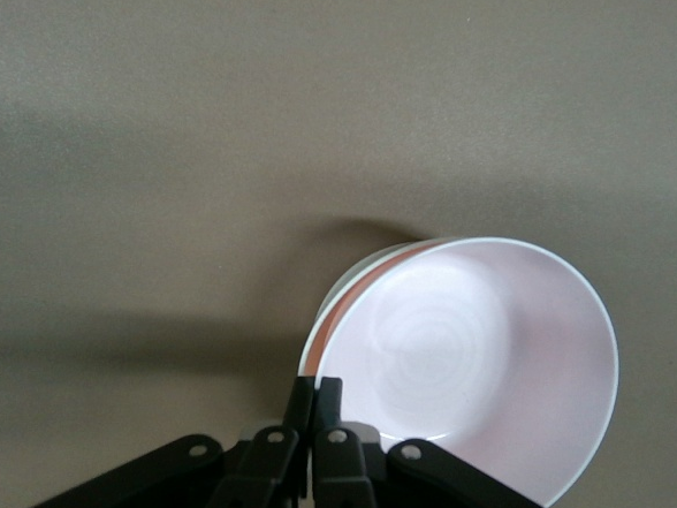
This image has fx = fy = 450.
[request] What's the distance to the white bowl seen at (348, 288) from the camera position? Reply in plain English.
[reply] It's about 0.169 m away.
[request] How much distance separates the camera from pixel (230, 498)? Reply in plain English.
[reply] Around 0.088 m.
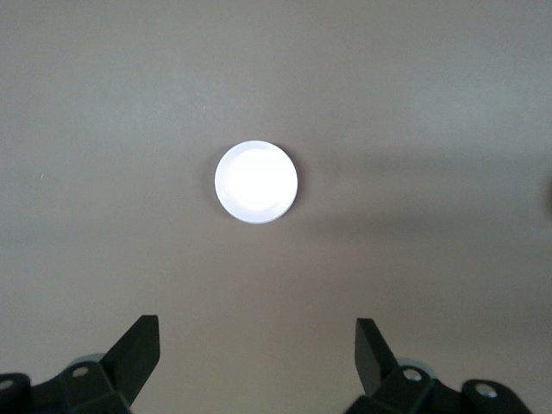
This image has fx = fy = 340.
[request] What's the distance to the pale bowl seen at (256, 182) from the camera position? Reply in plain English.
[reply] It's about 0.518 m away.
[request] How much distance separates the camera from pixel (445, 377)? Reply in plain English.
[reply] Around 0.577 m.
